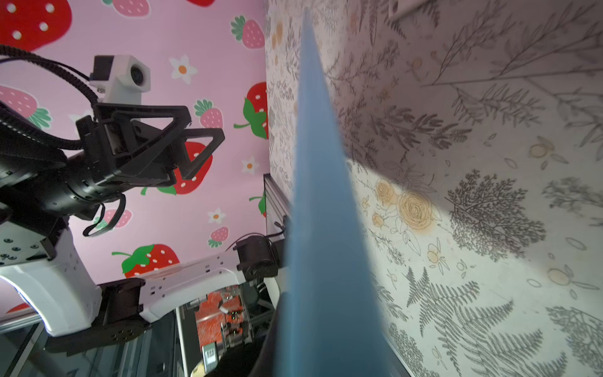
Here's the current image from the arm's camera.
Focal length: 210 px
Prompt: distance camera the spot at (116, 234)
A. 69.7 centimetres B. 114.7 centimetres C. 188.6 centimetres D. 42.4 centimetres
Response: A

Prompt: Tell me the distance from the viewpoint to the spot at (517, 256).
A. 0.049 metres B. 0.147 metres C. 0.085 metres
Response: B

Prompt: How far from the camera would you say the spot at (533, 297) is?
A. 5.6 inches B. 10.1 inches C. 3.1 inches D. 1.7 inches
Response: A

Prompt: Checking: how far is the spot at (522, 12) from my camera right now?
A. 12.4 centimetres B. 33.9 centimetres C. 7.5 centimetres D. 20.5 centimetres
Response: A

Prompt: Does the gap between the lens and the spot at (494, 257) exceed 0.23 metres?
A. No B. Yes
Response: A

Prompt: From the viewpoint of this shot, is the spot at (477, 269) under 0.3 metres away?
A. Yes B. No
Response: A

